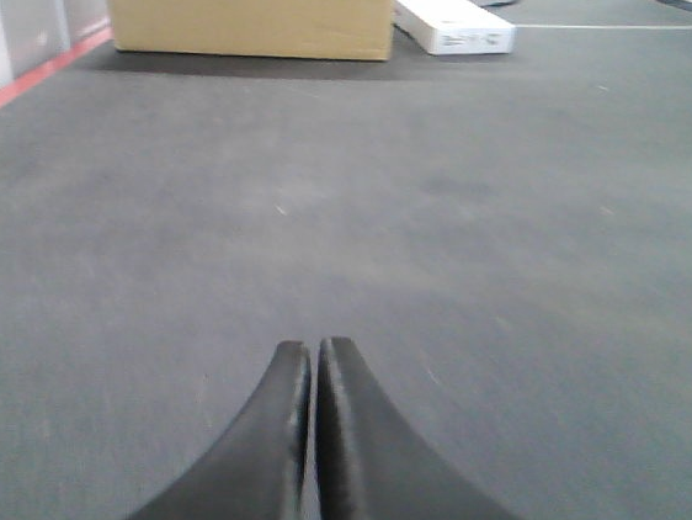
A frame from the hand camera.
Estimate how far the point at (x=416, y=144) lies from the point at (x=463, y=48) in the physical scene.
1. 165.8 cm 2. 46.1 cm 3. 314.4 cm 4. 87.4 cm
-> 2
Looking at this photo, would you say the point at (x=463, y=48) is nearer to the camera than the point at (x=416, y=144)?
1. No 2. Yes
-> 1
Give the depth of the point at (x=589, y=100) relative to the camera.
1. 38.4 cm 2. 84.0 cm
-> 2
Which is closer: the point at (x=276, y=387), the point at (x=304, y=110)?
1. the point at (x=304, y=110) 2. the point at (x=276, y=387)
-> 2
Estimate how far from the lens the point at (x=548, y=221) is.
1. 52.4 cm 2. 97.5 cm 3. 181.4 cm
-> 1
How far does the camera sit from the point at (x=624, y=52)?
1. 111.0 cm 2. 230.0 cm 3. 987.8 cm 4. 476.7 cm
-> 1
